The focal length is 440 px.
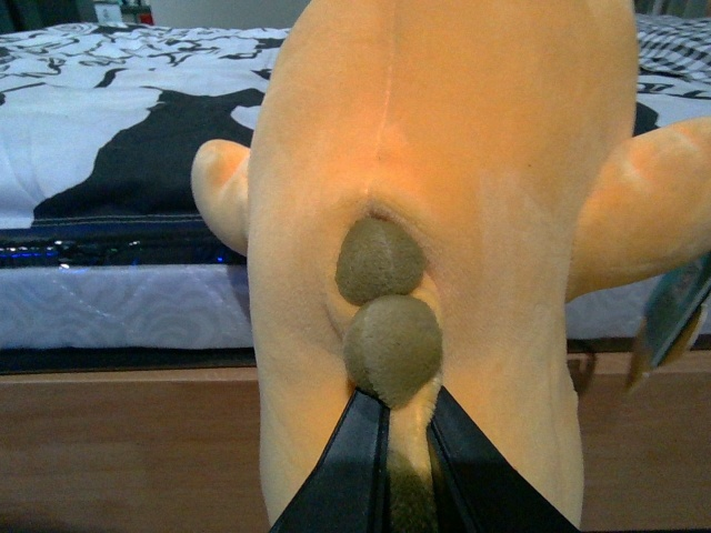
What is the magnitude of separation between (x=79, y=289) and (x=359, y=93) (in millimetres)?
210

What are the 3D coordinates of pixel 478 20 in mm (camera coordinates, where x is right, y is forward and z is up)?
(26, 94, 53)

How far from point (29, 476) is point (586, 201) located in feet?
1.18

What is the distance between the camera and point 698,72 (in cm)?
44.4

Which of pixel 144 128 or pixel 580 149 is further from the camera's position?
pixel 144 128

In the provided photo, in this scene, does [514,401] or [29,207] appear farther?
[29,207]

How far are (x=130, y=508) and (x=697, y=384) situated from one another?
0.38m

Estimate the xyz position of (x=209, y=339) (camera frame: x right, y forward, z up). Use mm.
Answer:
(-83, 251, -39)

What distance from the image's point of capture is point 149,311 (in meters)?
0.24

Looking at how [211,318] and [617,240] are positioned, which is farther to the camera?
[211,318]

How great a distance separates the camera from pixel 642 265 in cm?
13.1

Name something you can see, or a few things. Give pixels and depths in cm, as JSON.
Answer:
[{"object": "orange-yellow plush toy", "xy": [444, 167], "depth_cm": 8.8}]

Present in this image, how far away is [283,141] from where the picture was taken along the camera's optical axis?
0.335ft

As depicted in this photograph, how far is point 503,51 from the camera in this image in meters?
0.10

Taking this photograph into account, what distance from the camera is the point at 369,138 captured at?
90 millimetres

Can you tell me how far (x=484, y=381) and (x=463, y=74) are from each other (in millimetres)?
65

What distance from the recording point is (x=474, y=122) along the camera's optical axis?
0.09 metres

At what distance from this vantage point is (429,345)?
7.6 cm
